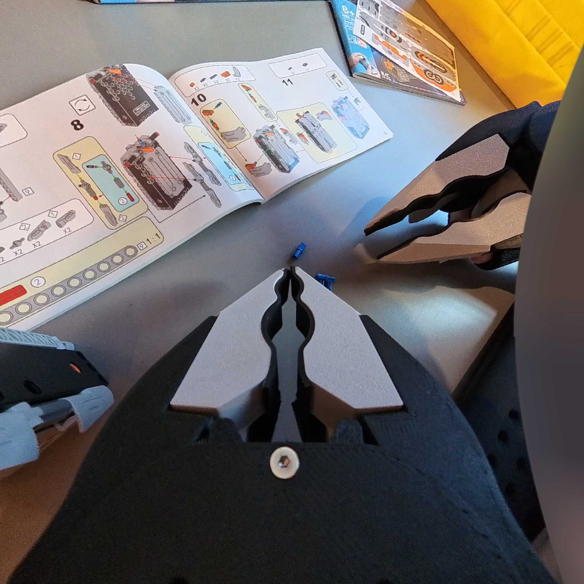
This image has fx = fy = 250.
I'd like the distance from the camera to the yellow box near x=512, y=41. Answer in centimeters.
35.1 cm.
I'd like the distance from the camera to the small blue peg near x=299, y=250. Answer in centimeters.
18.6 cm.
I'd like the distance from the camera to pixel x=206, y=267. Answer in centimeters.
16.5 cm.
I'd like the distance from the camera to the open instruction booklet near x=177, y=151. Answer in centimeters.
16.3 cm.
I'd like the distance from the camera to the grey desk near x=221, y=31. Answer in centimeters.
23.0 cm.
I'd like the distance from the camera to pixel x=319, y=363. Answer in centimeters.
7.6 cm.
